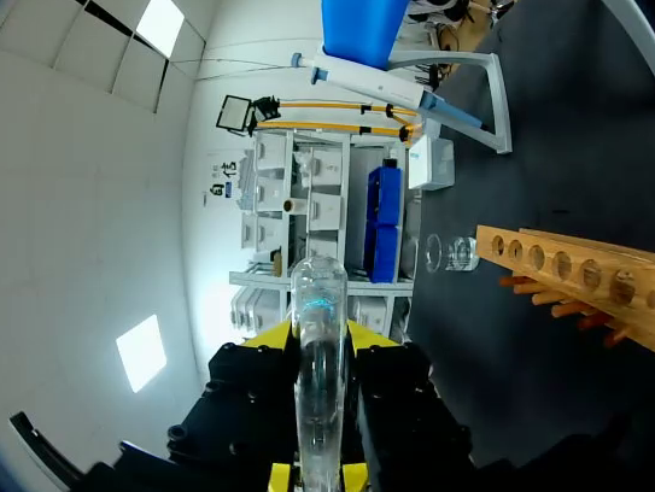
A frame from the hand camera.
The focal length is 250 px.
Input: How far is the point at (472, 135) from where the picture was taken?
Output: around 285 mm
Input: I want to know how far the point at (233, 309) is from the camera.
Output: around 1965 mm
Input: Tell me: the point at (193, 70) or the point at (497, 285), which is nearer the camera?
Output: the point at (497, 285)
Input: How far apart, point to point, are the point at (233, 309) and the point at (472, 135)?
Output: around 2058 mm
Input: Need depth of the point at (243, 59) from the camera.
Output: around 2104 mm
